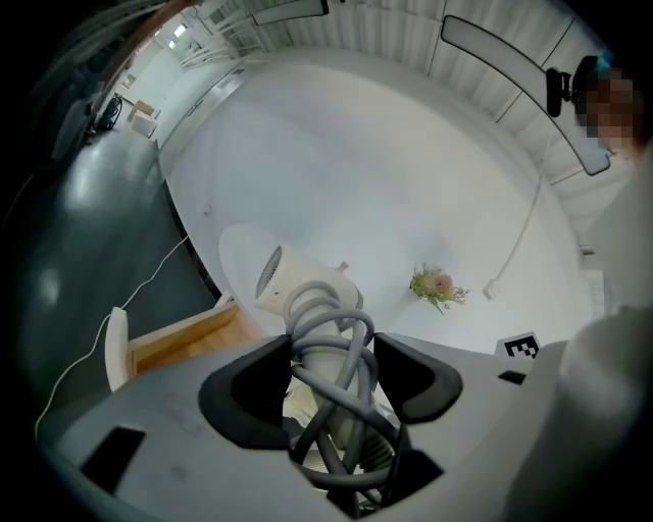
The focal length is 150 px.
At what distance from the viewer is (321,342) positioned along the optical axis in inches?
3.82

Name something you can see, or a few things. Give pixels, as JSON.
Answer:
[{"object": "hair dryer", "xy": [299, 288]}, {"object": "grey cord", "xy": [350, 369]}]

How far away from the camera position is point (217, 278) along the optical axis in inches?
36.49

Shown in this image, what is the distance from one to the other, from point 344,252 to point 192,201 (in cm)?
138.4

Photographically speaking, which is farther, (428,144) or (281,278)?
(428,144)

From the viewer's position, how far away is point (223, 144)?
3.296 feet

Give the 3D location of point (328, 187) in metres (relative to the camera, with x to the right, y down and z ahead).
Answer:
(-0.011, -0.408, 0.815)

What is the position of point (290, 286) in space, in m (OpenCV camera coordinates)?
(-0.034, 0.023, 0.128)

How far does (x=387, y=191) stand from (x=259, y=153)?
913 millimetres

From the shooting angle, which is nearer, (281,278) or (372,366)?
(372,366)

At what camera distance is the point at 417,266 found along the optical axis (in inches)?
28.03

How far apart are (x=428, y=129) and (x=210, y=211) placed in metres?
1.629

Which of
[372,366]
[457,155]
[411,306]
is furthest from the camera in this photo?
[457,155]

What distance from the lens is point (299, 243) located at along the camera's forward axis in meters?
0.830

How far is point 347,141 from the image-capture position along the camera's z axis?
80.5 centimetres

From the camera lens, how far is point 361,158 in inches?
30.94

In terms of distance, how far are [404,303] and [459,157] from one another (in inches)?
38.61

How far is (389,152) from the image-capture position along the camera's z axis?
0.758 metres
